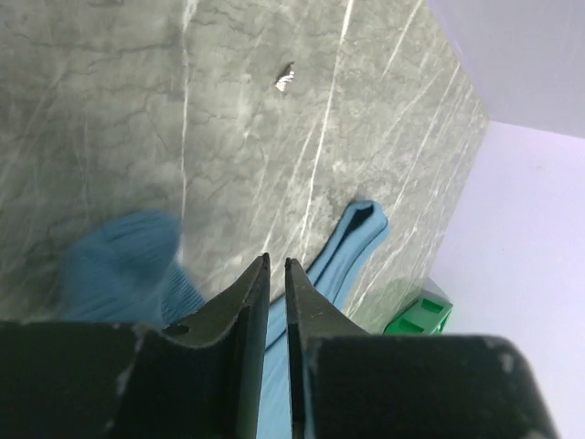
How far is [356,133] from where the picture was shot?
0.813 feet

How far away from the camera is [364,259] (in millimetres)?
325

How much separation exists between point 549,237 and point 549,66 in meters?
0.41

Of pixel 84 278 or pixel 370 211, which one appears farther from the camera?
pixel 370 211

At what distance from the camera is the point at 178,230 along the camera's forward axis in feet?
0.49

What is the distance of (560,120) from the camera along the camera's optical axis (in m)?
0.52

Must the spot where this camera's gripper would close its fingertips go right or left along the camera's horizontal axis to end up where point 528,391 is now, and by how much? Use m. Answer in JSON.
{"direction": "right", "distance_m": 0.026}

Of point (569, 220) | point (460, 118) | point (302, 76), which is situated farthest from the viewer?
point (569, 220)

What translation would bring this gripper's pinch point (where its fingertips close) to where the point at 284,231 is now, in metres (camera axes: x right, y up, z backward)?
(0.002, 0.012, -0.071)

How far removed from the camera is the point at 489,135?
670 millimetres

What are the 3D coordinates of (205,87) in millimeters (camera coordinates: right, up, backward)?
(-33, 51, -136)

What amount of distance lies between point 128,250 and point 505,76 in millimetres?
420

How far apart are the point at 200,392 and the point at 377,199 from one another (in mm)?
289

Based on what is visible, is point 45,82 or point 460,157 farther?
point 460,157

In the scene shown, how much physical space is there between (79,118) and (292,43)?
0.10 metres

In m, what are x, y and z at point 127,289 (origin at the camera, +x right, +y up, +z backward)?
(-0.060, -0.025, -0.130)

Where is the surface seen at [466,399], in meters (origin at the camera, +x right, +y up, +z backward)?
(0.015, -0.015, -0.030)

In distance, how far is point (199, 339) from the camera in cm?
6.6

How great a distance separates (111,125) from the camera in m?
0.11

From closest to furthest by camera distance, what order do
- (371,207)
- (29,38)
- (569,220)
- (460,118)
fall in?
(29,38) < (371,207) < (460,118) < (569,220)

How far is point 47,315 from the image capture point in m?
0.12

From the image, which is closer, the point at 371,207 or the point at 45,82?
the point at 45,82

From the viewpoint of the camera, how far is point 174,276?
155 mm

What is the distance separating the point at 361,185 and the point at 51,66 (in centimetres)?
22.7

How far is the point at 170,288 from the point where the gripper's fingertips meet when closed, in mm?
48

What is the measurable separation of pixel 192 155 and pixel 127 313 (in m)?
0.06

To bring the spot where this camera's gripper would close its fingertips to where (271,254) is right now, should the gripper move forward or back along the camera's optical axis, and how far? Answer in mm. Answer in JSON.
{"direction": "forward", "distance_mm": 69}
